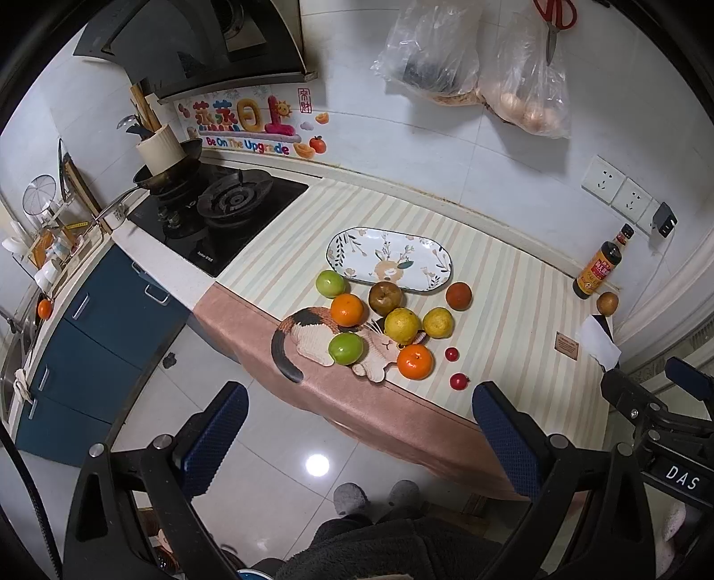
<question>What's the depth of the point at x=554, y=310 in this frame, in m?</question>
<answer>about 0.546 m</answer>
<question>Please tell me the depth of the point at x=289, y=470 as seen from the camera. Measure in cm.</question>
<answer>about 103.4 cm</answer>
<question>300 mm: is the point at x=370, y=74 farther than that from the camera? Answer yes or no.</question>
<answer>yes</answer>
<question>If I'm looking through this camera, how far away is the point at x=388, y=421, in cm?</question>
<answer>about 43.8 cm</answer>
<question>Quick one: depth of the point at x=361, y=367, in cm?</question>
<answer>about 49.3 cm</answer>
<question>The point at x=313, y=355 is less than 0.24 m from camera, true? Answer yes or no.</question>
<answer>no</answer>
